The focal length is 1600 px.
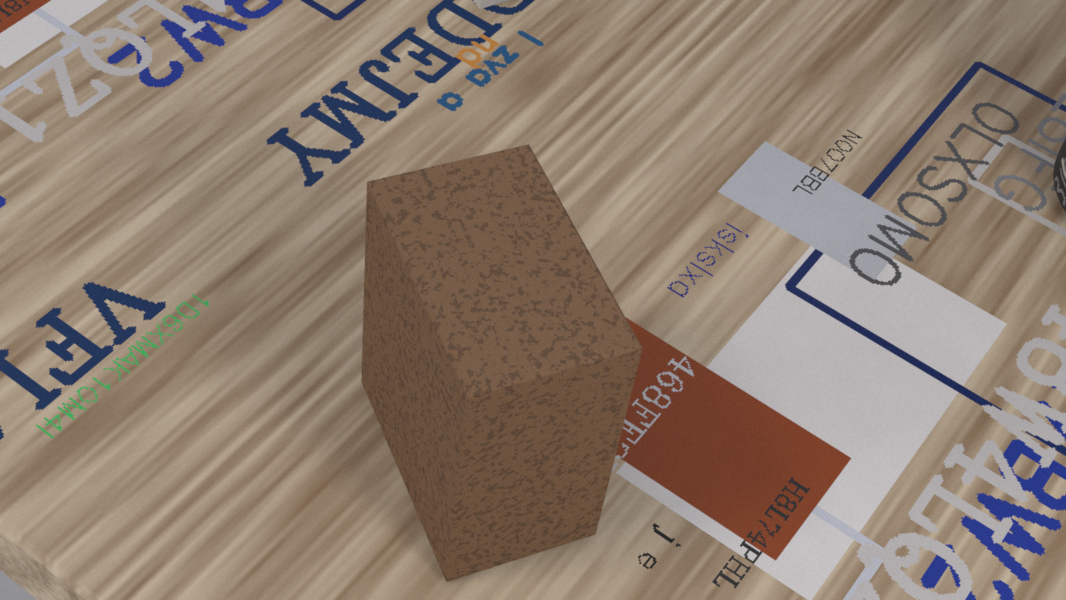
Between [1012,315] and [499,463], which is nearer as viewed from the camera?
[499,463]

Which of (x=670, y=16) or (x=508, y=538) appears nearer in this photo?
(x=508, y=538)

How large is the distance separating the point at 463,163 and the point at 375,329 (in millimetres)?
53

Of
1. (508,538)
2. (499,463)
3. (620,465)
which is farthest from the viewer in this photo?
(620,465)

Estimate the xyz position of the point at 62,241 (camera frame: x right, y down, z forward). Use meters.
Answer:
(-0.135, -0.017, 0.460)

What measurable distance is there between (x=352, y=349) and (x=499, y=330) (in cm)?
10.4

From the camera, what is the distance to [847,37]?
55.1 cm

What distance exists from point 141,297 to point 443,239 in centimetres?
12.3

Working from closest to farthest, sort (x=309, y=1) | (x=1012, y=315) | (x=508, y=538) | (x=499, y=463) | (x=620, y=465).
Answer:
1. (x=499, y=463)
2. (x=508, y=538)
3. (x=620, y=465)
4. (x=1012, y=315)
5. (x=309, y=1)

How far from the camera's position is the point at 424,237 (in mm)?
367

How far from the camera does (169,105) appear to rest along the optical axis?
49.9cm

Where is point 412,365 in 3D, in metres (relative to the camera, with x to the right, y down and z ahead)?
(-0.029, 0.016, 0.380)

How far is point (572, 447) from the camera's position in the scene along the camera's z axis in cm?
37.6

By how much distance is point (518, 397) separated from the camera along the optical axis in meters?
0.35

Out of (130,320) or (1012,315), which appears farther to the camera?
(1012,315)

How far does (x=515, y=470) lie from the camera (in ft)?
1.22

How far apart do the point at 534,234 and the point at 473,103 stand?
15.1 cm

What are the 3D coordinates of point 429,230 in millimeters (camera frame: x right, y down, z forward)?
(-24, -16, 368)

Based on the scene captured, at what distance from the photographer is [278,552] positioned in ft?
1.33

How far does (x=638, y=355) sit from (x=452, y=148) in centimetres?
16.3

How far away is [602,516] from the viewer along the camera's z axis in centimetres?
42.1

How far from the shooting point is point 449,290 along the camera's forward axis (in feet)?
1.17

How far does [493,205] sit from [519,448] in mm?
57
